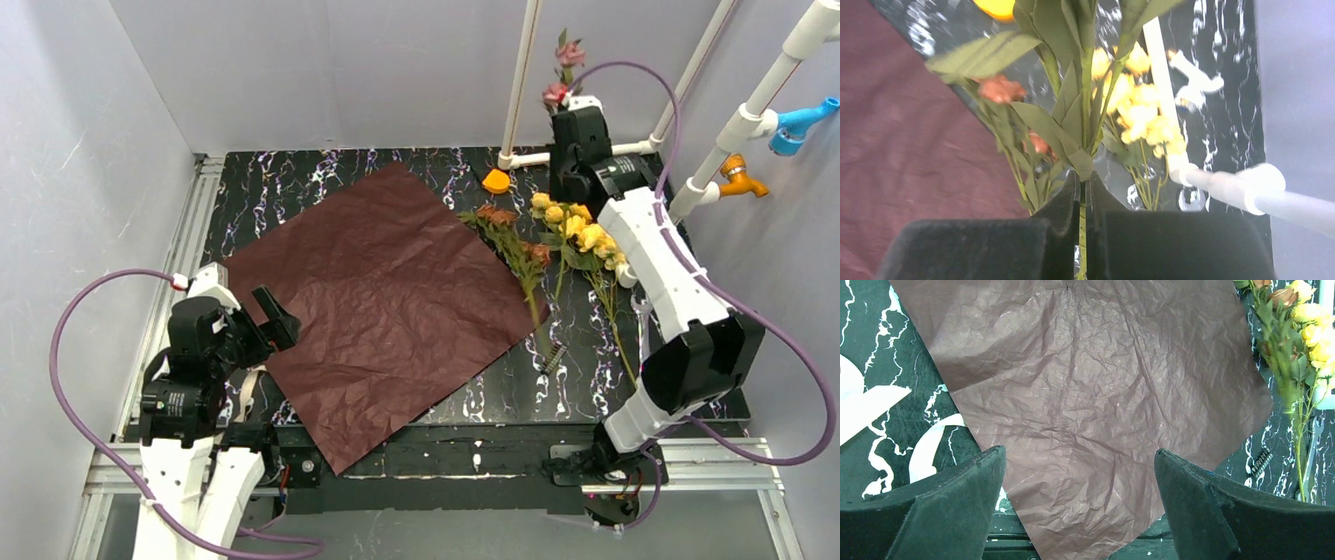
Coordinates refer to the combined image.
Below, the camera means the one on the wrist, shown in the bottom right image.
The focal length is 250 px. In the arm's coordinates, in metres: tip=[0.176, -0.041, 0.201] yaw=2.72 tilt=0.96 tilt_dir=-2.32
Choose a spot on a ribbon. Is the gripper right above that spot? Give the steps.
Ribbon: at (875, 405)
Spot straight below the gripper: (1018, 437)
Error right in the picture ≈ -0.146 m
Error up in the picture ≈ 0.035 m
Picture right, in the arm's axes = (cos(yaw), sin(yaw)) = (cos(2.72), sin(2.72)) = (-0.912, 0.409)
Picture up, in the arm's axes = (-sin(yaw), cos(yaw)) = (-0.409, -0.912)
Move = error right × picture right + error up × picture up = -0.146 × (-0.912, 0.409) + 0.035 × (-0.409, -0.912) = (0.119, -0.092) m
Goal = tip + move = (0.176, -0.041) + (0.119, -0.092) = (0.295, -0.133) m
Distance to move = √(0.119² + (-0.092)²) = 0.150 m
Lined up (within 0.02 m)? 0.150 ≥ 0.02, so no
